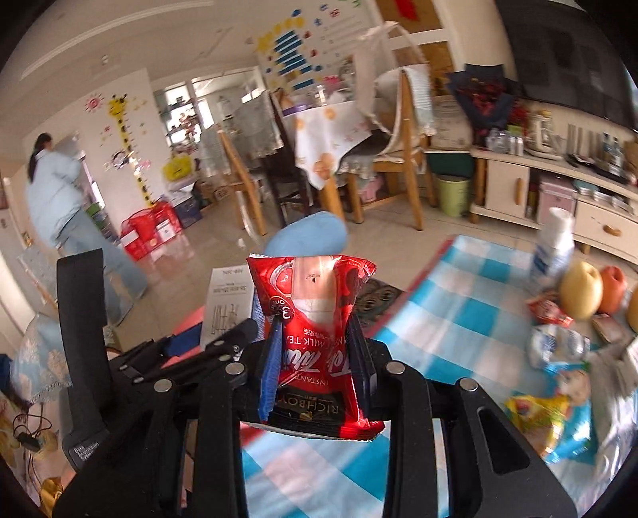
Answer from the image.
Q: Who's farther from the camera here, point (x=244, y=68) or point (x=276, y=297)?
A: Of point (x=244, y=68) and point (x=276, y=297), the more distant from the viewpoint is point (x=244, y=68).
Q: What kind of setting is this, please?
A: It appears to be a cluttered room in a home, with tables, chairs and a decorated wall.
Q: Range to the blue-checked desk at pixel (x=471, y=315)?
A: From the lens, the blue-checked desk at pixel (x=471, y=315) is about 27.7 cm away.
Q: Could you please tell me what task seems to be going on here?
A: The gripper seems to be picking up or moving a packaged item.
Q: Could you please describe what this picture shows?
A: A black gripper holds a shiny red packet in a busy home interior, with a checked tablecloth, fruit and snack packets on the right and a person standing in the background on the left.
